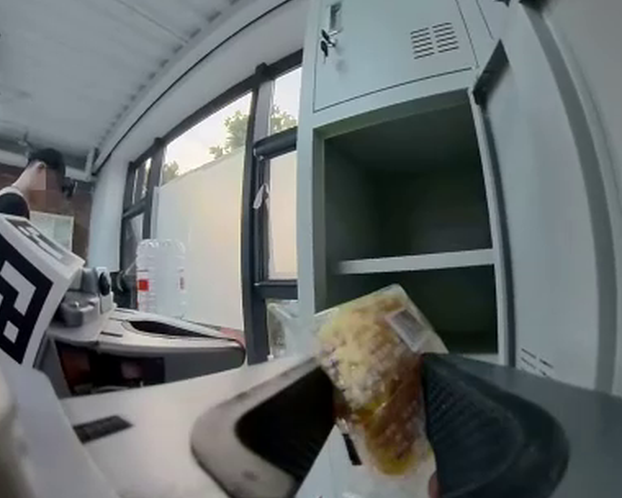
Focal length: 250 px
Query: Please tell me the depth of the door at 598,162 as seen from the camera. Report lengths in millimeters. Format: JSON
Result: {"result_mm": 77}
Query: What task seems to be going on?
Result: Moving a packaged food item
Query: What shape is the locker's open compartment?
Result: It is roughly rectangular.
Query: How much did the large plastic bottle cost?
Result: Can't tell from the photo
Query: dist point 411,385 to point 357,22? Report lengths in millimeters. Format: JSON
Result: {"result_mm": 518}
